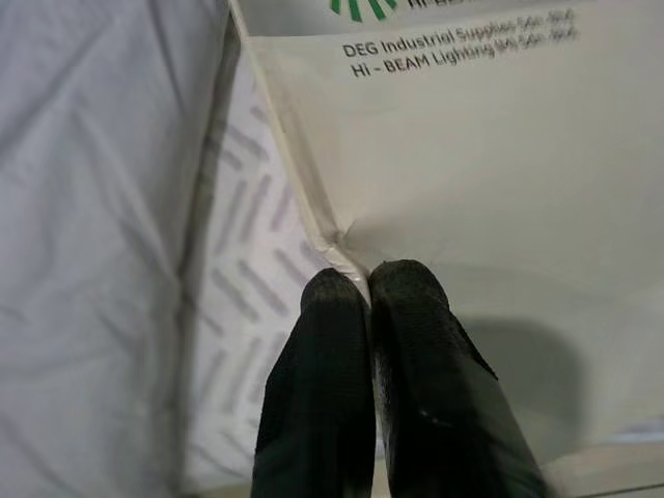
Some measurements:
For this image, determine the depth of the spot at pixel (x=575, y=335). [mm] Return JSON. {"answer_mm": 117}
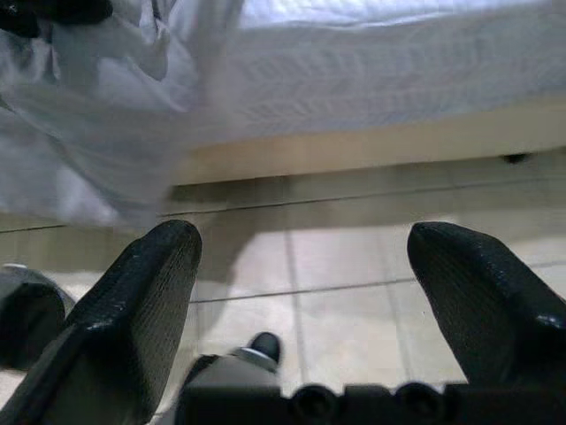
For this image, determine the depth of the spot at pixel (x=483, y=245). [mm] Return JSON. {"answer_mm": 75}
